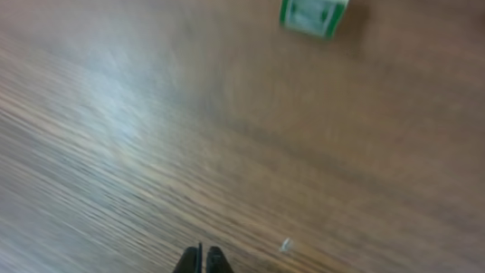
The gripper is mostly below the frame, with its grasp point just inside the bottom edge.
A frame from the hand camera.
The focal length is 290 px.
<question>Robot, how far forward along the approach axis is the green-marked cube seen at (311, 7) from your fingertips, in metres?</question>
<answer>0.089 metres.</answer>
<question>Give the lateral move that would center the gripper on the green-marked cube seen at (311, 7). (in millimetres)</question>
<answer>53 millimetres right.</answer>
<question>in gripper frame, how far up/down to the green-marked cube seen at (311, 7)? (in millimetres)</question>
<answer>76 millimetres up.</answer>
